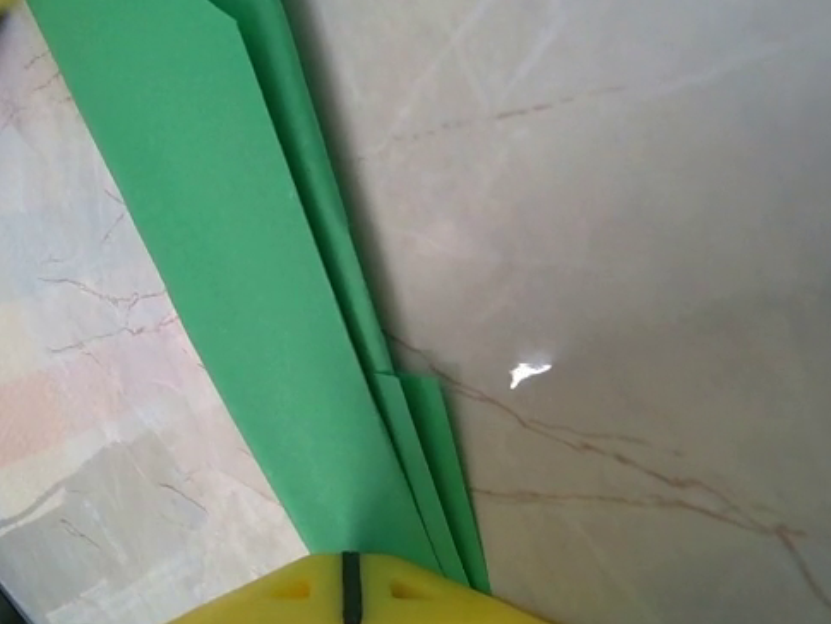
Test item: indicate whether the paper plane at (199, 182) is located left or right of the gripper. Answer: Left.
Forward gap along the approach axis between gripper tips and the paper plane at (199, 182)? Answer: Still 0.8 inches.
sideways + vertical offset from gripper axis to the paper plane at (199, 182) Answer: Shift 0.8 inches left and 2.0 inches up.
